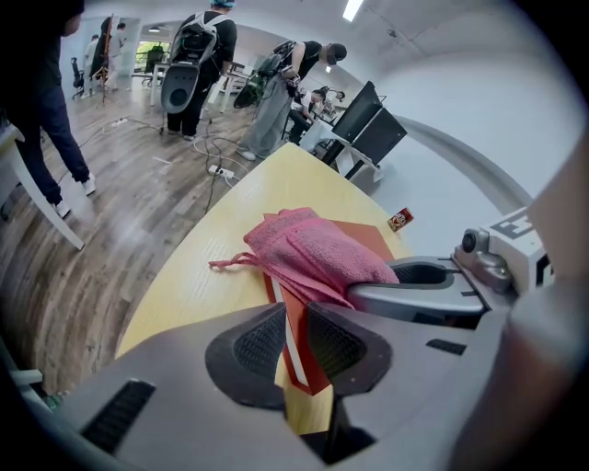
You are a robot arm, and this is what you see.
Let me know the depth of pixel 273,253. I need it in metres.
0.121
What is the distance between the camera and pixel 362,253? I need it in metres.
0.113
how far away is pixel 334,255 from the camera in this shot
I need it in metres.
0.108
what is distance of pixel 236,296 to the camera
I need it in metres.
0.124
